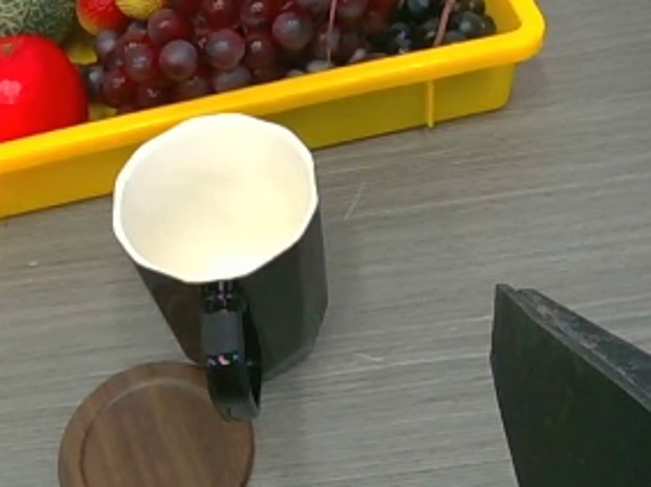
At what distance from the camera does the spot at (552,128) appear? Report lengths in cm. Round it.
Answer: 51 centimetres.
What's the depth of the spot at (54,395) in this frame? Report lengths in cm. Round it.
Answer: 43 centimetres.
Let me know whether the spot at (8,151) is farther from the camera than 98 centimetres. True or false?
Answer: False.
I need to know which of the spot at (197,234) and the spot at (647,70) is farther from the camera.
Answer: The spot at (647,70).
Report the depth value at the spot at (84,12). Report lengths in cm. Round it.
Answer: 53 centimetres.
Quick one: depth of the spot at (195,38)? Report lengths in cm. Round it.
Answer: 45 centimetres.
